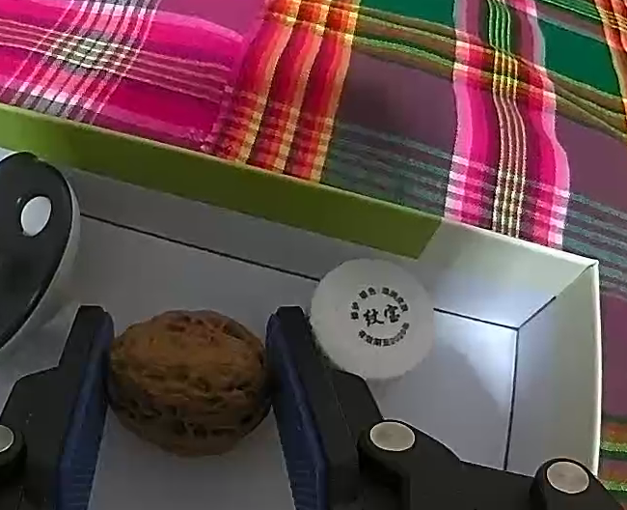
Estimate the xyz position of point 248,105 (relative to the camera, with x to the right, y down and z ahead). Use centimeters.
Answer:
(-1.8, -4.3, 16.7)

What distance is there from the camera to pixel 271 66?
176 millimetres

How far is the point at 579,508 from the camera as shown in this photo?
2.77 inches

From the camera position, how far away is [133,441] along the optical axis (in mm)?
117

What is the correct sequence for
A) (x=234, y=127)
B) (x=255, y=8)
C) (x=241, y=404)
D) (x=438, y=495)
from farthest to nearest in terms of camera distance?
(x=255, y=8)
(x=234, y=127)
(x=241, y=404)
(x=438, y=495)

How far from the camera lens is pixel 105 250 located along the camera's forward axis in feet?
0.440

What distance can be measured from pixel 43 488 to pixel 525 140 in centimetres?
16.3

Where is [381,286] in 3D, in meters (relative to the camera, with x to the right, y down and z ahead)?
(0.014, 0.007, 0.122)

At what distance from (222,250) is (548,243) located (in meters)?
0.095

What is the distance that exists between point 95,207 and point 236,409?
6.1cm

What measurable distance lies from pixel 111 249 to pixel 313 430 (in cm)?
7.2

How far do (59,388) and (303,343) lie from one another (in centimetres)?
4.3

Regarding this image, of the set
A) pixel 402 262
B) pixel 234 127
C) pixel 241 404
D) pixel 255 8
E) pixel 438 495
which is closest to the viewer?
pixel 438 495

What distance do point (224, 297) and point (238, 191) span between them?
0.030 metres

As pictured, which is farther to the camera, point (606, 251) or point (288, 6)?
point (288, 6)

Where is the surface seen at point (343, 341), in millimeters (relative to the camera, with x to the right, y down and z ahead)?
(6, 17, 116)

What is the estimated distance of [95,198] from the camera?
0.128m

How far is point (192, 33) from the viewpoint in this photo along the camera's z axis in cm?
17.7

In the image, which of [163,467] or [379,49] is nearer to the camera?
[163,467]

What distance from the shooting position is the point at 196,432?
0.103 metres

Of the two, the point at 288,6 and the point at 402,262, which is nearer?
the point at 402,262

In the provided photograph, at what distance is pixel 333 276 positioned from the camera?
12.2 centimetres

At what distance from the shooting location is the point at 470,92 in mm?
187
